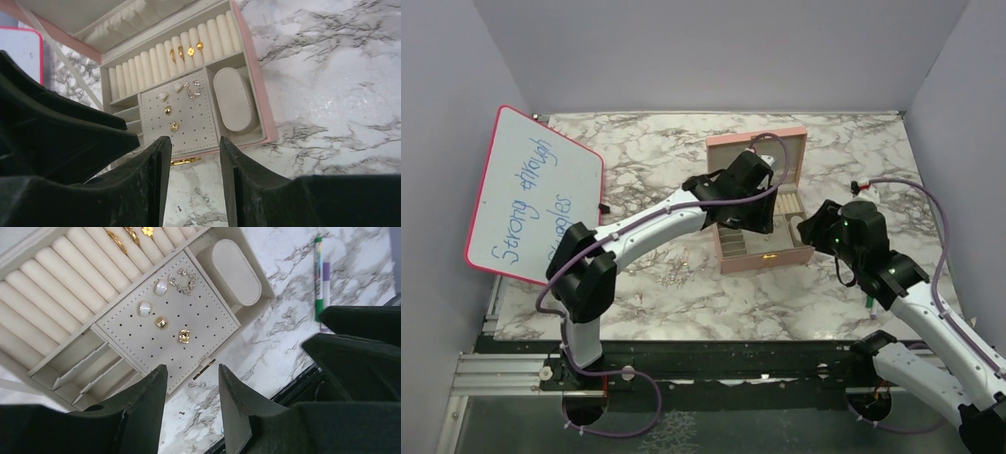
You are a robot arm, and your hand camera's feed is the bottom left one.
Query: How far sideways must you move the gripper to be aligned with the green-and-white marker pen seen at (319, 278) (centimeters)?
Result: Should be 20.8 cm to the right.
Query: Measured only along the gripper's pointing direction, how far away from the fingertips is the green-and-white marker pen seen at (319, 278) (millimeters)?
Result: Approximately 222 mm.
